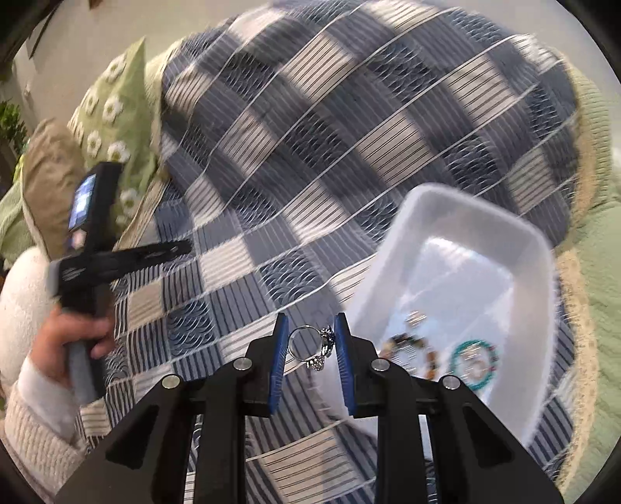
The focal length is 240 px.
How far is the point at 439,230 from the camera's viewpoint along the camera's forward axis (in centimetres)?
29.5

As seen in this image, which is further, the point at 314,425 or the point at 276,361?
the point at 314,425

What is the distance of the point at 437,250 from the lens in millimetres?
293

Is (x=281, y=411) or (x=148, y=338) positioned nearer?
(x=281, y=411)

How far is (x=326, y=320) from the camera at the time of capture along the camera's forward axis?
0.26m

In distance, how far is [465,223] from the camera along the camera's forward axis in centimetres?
26.8

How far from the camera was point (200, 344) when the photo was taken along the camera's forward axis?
10.13 inches

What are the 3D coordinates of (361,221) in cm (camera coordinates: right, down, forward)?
(7.5, -5.2, 33.1)

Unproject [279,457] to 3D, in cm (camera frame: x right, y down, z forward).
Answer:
(-2.9, 19.4, 17.1)

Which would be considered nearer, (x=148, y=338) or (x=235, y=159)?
(x=148, y=338)

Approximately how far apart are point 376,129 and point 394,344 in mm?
248

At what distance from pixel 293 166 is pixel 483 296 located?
0.31 m

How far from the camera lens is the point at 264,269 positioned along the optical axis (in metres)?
0.32

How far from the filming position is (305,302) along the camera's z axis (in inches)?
10.89

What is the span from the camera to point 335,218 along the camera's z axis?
34.2 centimetres

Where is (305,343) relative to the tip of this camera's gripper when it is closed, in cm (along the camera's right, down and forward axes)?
(-0.4, 5.5, 11.6)

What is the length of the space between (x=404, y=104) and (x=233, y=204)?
300 millimetres

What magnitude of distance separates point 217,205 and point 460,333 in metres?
0.41

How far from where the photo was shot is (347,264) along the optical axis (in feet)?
0.98

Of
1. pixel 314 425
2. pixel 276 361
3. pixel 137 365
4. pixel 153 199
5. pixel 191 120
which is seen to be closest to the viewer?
pixel 276 361

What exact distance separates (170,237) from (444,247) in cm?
44.8

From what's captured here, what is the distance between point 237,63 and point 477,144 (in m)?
0.33

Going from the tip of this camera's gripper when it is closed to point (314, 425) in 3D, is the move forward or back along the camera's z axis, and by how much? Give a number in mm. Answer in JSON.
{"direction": "forward", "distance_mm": 61}

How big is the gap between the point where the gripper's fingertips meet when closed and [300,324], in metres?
0.14

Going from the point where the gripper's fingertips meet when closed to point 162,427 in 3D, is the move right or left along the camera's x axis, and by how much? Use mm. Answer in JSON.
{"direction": "left", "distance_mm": 41}

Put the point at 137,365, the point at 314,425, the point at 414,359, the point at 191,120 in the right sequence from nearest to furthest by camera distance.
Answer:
1. the point at 314,425
2. the point at 414,359
3. the point at 137,365
4. the point at 191,120

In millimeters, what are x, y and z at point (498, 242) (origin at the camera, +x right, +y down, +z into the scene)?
(255, -21, 246)
